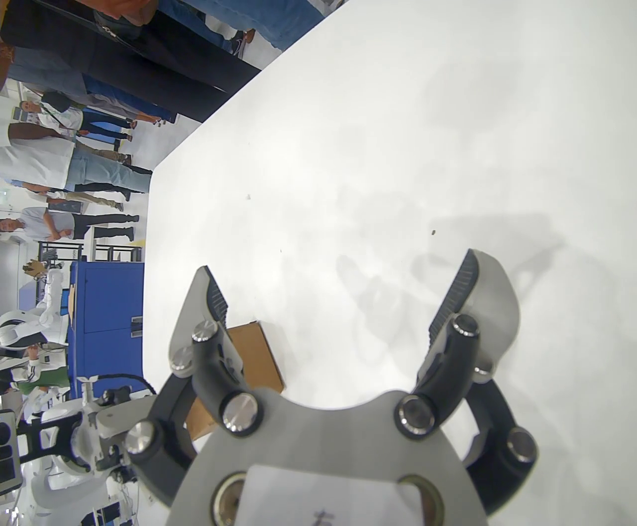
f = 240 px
How far is the spot at [251, 215] from where the picture was taken in centimetres? Digits only. 32.6
How far is the spot at [545, 71] from where the picture was taken in centimetres? Digits only. 13.9
How far is the carton near [253, 353] from where the picture was taken in centimetres? Digits only. 26.1
How far is the spot at [549, 403] from where the picture was taken in centimetres? Digits only. 12.8
How far is the spot at [149, 365] from where the picture was taken in centimetres? Digits only. 56.4
How far is the spot at [399, 259] from where the picture was taken in centimetres? Digits only. 19.0
Report the depth value at the spot at [135, 404]. Answer in centimetres. Digits only. 22.4
